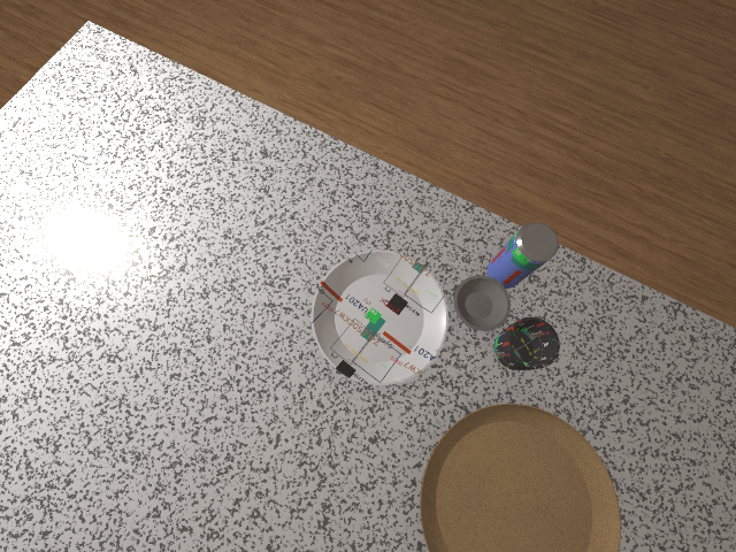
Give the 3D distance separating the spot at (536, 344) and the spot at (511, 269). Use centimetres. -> 12.5cm
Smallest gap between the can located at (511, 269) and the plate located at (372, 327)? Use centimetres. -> 8.1cm
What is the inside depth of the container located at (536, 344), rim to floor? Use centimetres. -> 6.7cm
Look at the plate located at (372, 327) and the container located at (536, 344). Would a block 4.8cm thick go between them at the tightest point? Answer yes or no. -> Yes
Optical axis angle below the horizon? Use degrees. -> 73°
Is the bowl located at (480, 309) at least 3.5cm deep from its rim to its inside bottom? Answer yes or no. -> No
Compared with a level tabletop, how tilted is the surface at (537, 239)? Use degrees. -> 0°
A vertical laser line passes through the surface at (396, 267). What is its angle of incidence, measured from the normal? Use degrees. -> 31°
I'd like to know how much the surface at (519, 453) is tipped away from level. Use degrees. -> 0°
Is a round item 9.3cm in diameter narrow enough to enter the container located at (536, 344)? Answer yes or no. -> No
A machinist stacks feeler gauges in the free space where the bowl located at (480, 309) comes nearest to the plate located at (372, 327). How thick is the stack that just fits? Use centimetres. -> 1.0cm
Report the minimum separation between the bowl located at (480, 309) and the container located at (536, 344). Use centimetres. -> 0.7cm
